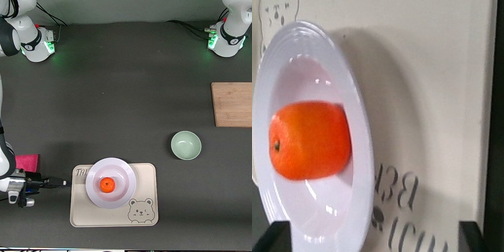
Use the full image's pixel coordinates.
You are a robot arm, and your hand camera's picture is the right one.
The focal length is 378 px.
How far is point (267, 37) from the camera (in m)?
0.467
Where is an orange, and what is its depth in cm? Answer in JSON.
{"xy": [310, 141], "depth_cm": 29.0}
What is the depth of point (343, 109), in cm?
31.5
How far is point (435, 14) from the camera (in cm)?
24.6
